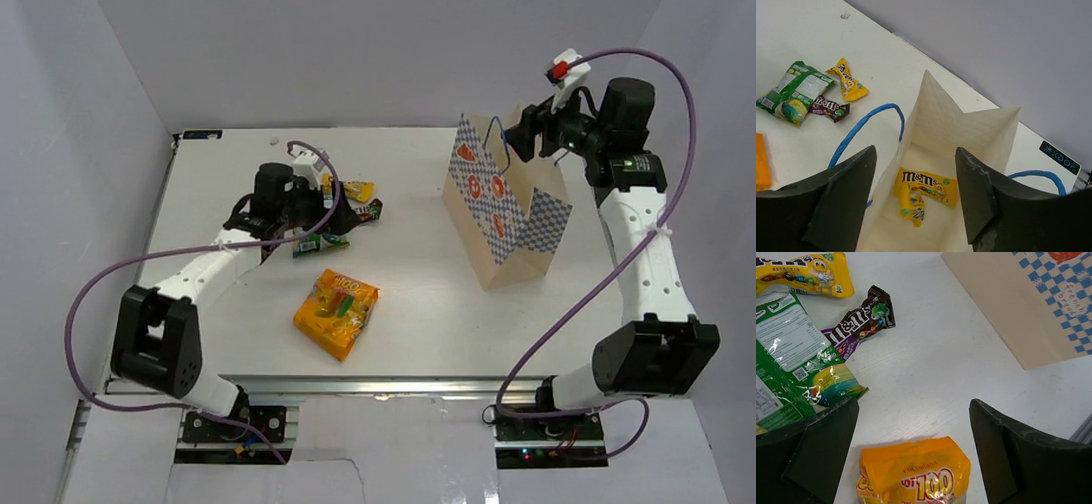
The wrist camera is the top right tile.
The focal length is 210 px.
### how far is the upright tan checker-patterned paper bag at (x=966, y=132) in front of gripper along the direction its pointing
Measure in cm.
12.5 centimeters along the approach axis.

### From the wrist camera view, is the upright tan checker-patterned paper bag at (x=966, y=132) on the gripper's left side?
no

